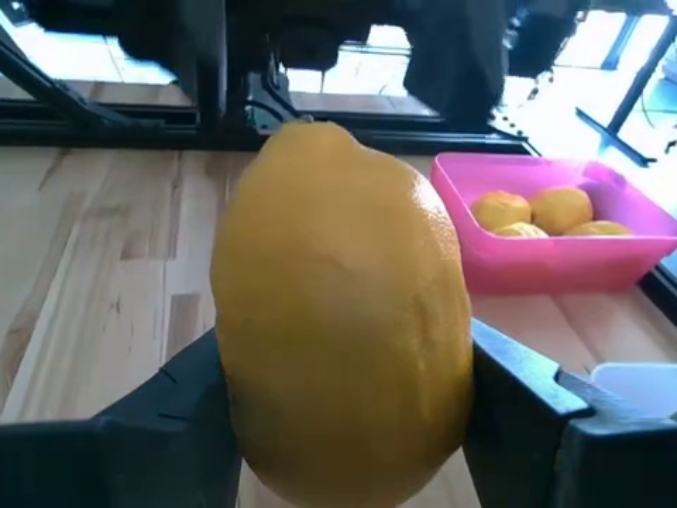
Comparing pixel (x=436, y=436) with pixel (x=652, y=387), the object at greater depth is pixel (x=652, y=387).
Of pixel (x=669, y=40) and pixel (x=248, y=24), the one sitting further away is pixel (x=669, y=40).
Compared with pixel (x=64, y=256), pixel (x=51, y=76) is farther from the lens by 8.0 cm.
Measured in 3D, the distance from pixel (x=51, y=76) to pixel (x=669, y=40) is 322.6 cm.
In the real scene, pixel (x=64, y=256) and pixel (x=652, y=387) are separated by 41.0 cm, point to point.
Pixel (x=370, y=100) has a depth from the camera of 66.6 cm.
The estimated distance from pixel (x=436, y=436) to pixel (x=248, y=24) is 15.4 cm.
